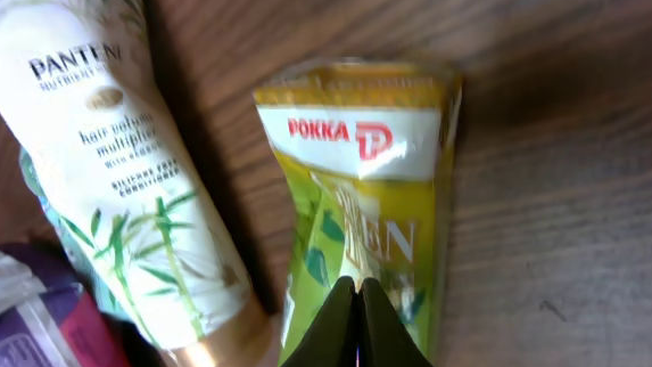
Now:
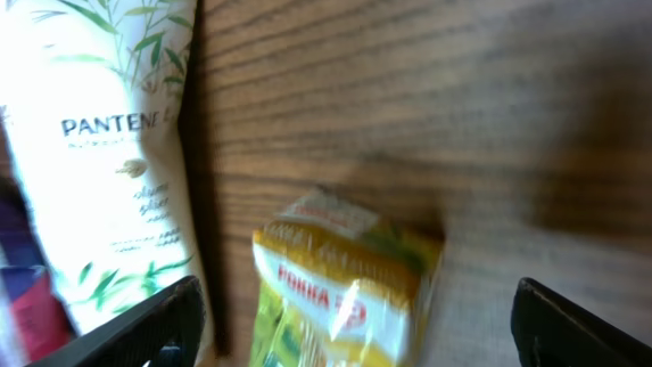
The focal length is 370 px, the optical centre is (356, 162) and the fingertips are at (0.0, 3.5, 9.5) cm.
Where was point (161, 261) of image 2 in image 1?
[167, 196]
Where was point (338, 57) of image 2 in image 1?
out of view
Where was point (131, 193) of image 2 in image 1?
[114, 124]
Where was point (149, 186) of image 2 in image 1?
[131, 115]
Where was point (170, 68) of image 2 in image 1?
[122, 6]
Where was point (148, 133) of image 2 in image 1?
[116, 65]
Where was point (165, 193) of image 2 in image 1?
[150, 123]
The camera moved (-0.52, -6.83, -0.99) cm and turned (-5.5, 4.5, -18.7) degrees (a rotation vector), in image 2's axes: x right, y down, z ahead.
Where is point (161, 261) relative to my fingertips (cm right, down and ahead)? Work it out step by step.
Match in image 1: (167, 196)
Lens distortion: small
Corrected for the turn = (167, 196) rotated by (5.5, -4.5, 18.7) degrees = (133, 91)
Parallax in y = 91 − 261 = -170 px
Pixels from centre = 91 − 162 = -71 px
Depth = (focal length × move down − pixels from centre × move ahead) / parallax = (370 × (-6.83) − (-71) × (-0.99)) / (-170) = (-2527.1 − 70.29) / (-170) = -2597.39 / (-170) = 15.3 cm
Right of the camera = (x − centre x) × depth / focal length = (161 − 356) × 15.3 / 370 = -8.1 cm
Down from the camera = (y − centre y) × depth / focal length = (261 − 162) × 15.3 / 370 = 4.1 cm
From the fingertips = (right, down, depth) − fingertips = (-8.1, 4.1, 15.3) − (0.0, 3.5, 9.5) = (-8.1, 0.6, 5.8) cm
Would closing now pinch that exact spot? no
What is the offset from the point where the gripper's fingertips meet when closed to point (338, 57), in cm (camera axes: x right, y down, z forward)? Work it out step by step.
Match in image 1: out of view, so can't triangulate
Depth ≈ 12.9 cm
Right of the camera = (x − centre x) × depth / focal length = (338 − 356) × 12.9 / 370 = -0.6 cm
Down from the camera = (y − centre y) × depth / focal length = (57 − 162) × 12.9 / 370 = -3.7 cm
From the fingertips = (right, down, depth) − fingertips = (-0.6, -3.7, 12.9) − (0.0, 3.5, 9.5) = (-0.6, -7.2, 3.4) cm
Would closing now pinch that exact spot? no
